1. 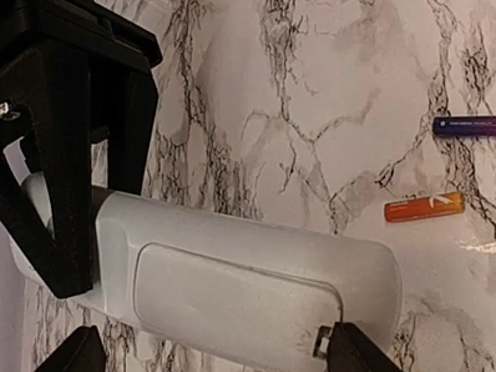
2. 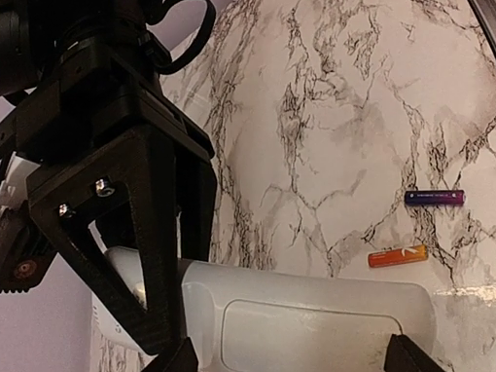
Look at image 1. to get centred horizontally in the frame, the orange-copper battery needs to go left.
